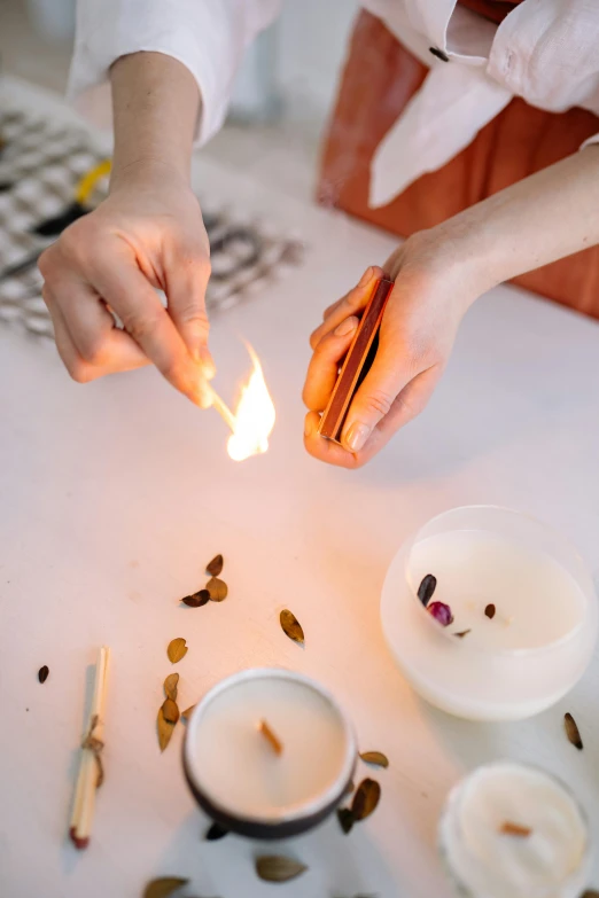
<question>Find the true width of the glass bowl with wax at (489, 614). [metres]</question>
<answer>0.100 meters</answer>
